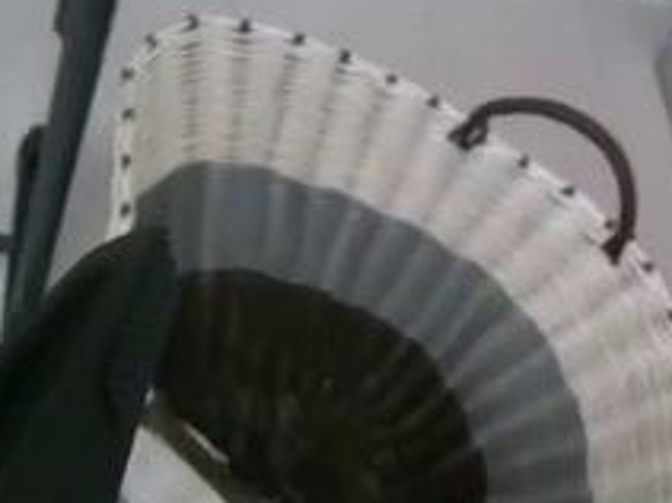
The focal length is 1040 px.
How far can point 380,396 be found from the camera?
100.5 cm

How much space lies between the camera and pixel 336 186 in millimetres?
830

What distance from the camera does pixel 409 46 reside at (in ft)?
4.358

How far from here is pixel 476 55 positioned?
1.365 meters

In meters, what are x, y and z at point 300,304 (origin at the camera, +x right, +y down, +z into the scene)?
(-0.028, 0.049, 0.973)

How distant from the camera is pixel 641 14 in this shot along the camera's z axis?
1.513m

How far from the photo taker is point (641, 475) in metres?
0.725

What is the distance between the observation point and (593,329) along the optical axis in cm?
77.1

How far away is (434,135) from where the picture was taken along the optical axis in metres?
0.737

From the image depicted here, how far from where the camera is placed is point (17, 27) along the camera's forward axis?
45.43 inches
